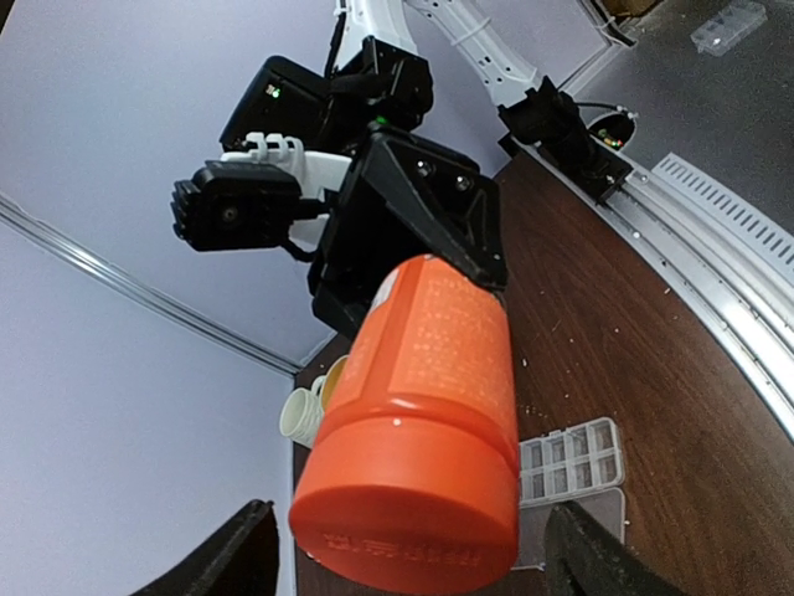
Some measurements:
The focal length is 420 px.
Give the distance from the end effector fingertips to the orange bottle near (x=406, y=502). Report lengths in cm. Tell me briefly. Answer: Around 2.7 cm, I'd say.
